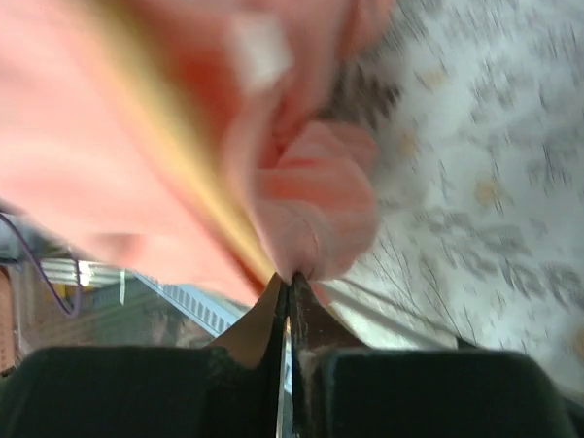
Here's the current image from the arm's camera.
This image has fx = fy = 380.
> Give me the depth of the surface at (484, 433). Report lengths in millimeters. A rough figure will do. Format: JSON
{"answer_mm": 29}
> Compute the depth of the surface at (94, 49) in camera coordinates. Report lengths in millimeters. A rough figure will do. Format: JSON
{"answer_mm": 155}
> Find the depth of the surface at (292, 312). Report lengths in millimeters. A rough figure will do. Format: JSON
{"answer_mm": 104}
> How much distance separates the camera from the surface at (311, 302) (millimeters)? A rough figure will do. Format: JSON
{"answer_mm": 105}
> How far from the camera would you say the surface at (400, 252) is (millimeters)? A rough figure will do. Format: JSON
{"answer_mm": 269}
